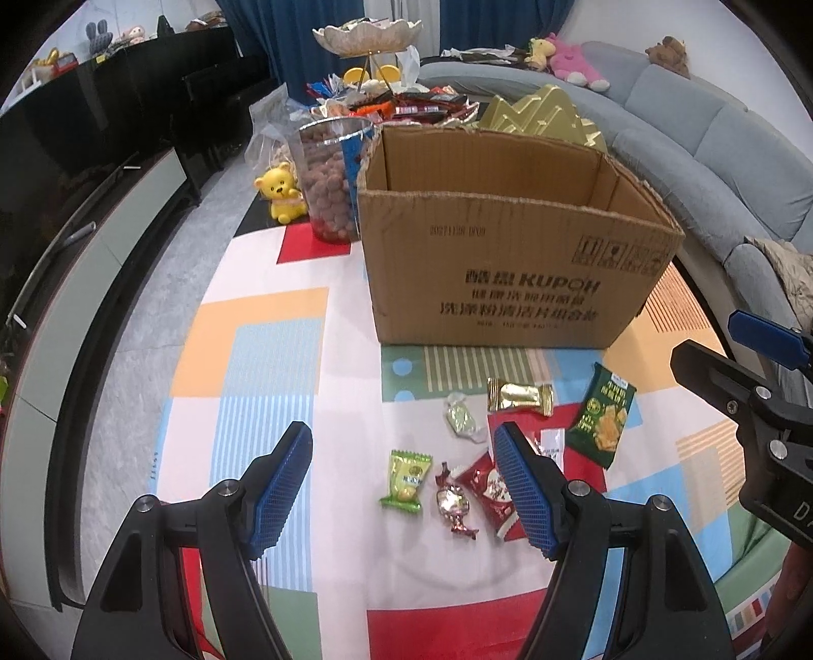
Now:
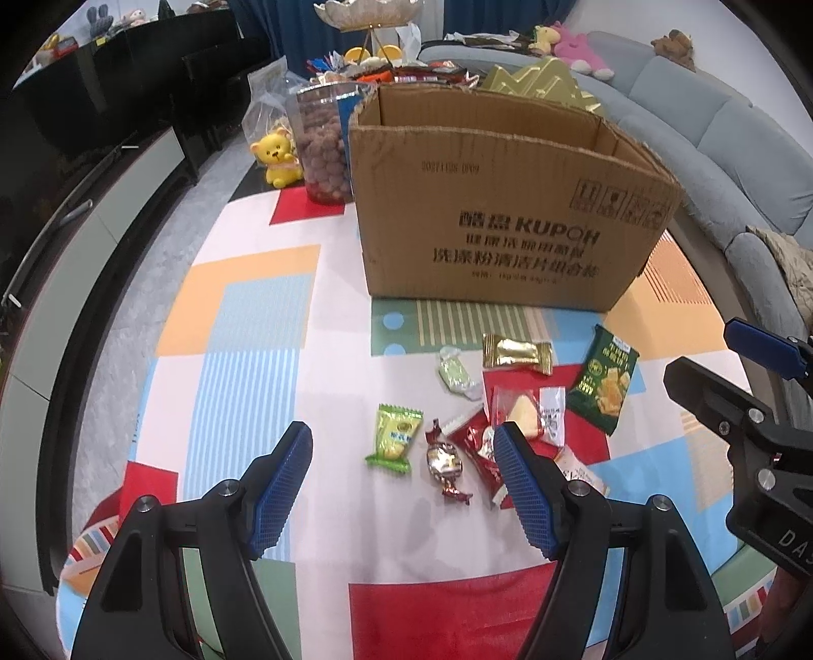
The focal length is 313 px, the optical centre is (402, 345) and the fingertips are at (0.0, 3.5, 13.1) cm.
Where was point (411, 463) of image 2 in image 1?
[422, 504]
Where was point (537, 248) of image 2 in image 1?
[539, 299]
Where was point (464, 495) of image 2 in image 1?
[471, 531]
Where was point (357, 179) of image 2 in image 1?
[367, 240]
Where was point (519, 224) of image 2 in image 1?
[523, 279]
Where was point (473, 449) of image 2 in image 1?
[479, 489]
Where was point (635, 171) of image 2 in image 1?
[637, 225]
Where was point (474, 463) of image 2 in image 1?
[480, 502]
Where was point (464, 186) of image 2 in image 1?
[471, 247]
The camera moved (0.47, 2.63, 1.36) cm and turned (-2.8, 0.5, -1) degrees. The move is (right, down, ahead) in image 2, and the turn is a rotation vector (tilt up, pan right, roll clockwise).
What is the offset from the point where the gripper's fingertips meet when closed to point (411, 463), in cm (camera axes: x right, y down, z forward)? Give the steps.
In image 1: (422, 504)
Lens distortion: too large to triangulate
Estimated depth ≈ 20.3 cm
Right of the camera ≈ 0.6 cm
Down from the camera ≈ 8.1 cm
Offset = (right, down, depth) - fingertips = (0.6, 8.1, 20.3) - (0.0, 3.5, 13.1) = (0.6, 4.6, 7.2) cm
Is that point where the fingertips would close? no
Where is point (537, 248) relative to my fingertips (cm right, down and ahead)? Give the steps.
In image 1: (539, 299)
Lens distortion: too large to triangulate
Estimated depth ≈ 20.0 cm
Right of the camera ≈ 9.5 cm
Down from the camera ≈ -6.9 cm
Offset = (right, down, depth) - fingertips = (9.5, -6.9, 20.0) - (0.0, 3.5, 13.1) = (9.5, -10.4, 6.9) cm
Is that point where the fingertips would close? no
